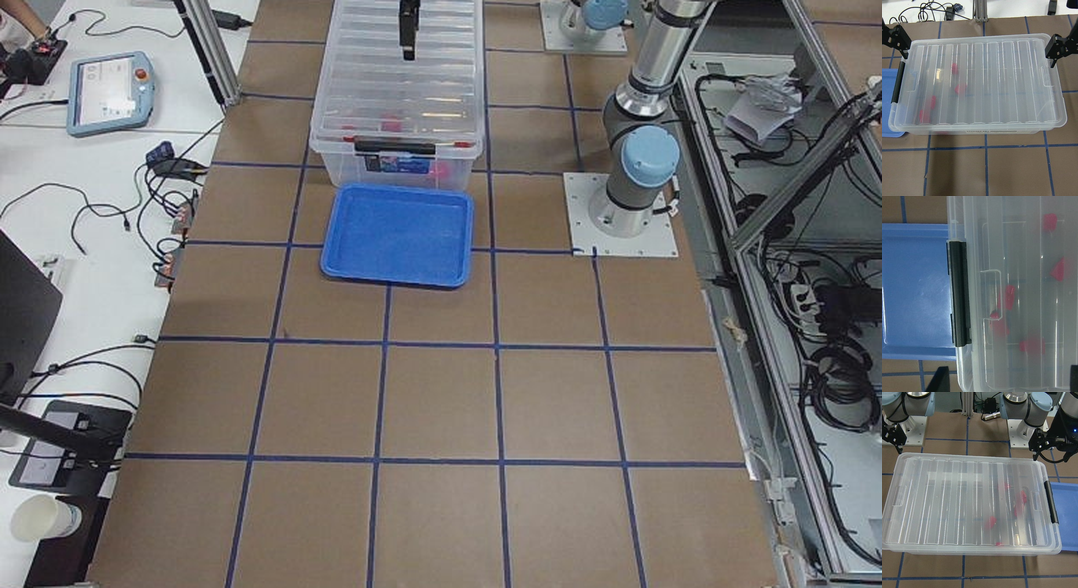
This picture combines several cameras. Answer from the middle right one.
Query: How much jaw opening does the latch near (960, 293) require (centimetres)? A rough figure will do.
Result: 3 centimetres
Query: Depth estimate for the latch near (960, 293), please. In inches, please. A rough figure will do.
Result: I'd say 13 inches.
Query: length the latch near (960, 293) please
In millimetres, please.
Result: Looks like 170 millimetres.
